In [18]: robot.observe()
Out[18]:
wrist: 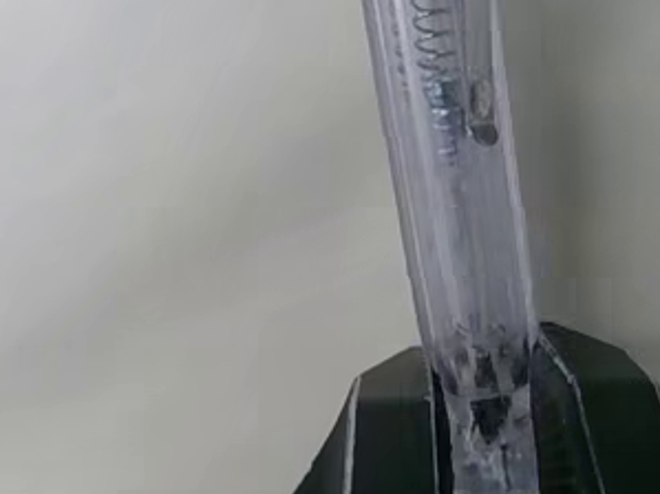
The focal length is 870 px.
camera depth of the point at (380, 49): 9.0 centimeters.
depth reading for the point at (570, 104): 10.0 centimeters.
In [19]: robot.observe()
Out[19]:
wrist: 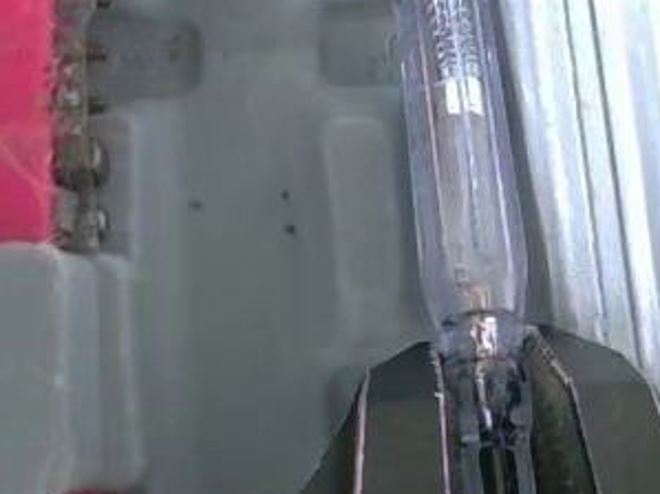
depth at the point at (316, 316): 11.2 centimeters.
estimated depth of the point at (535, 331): 9.2 centimeters.
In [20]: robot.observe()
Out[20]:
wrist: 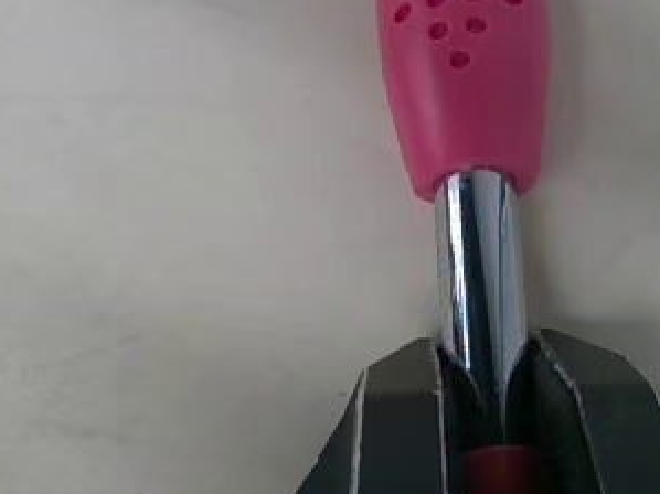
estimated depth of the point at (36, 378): 10.5 centimeters.
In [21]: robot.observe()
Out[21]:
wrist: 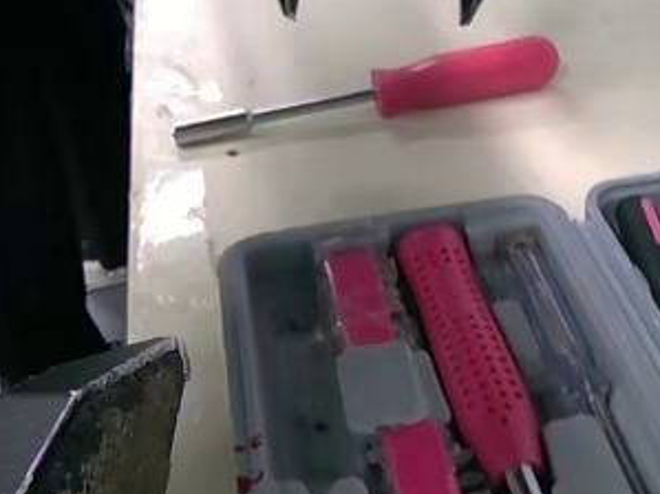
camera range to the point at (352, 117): 39.1 centimeters.
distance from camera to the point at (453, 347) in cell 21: 25.6 centimeters.
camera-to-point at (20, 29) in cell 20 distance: 12.6 centimeters.
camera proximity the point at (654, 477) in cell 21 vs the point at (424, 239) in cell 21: The point at (654, 477) in cell 21.
